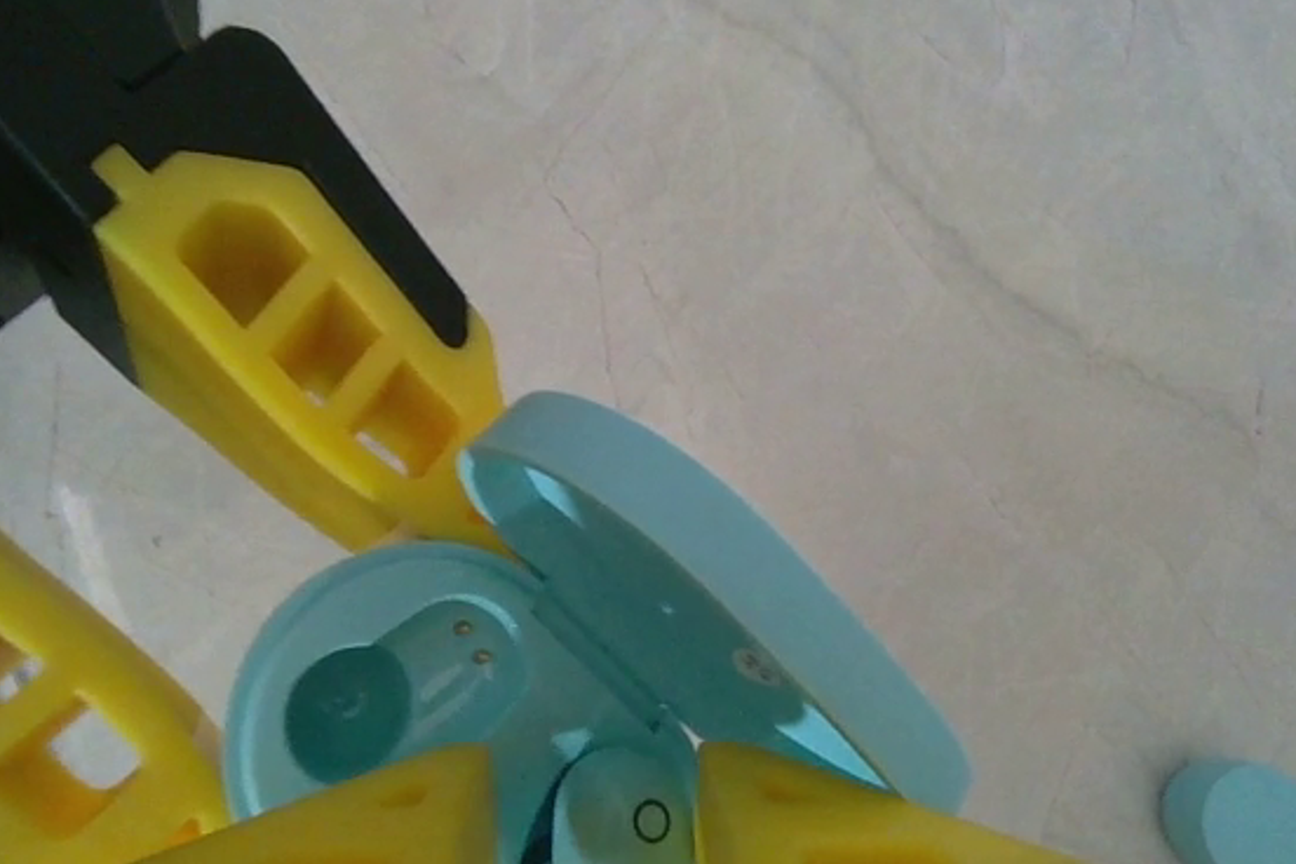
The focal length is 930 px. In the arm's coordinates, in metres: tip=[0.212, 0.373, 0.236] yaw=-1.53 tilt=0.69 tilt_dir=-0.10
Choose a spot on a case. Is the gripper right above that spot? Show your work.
Case: at (365, 700)
Spot straight below the gripper: (588, 789)
Gap right in the picture ≈ -0.024 m
Gap up in the picture ≈ 0.009 m
Picture right, in the arm's axes = (cos(yaw), sin(yaw)) = (cos(-1.53), sin(-1.53)) = (0.041, -0.999)
Picture up, in the arm's axes = (-sin(yaw), cos(yaw)) = (0.999, 0.041)
Move = gap right × picture right + gap up × picture up = -0.024 × (0.041, -0.999) + 0.009 × (0.999, 0.041) = (0.008, 0.024) m
Goal = tip + move = (0.212, 0.373) + (0.008, 0.024) = (0.220, 0.397) m
Distance to move = √(0.008² + 0.024²) = 0.025 m
Lined up (within 0.02 m)? 0.025 ≥ 0.02, so no
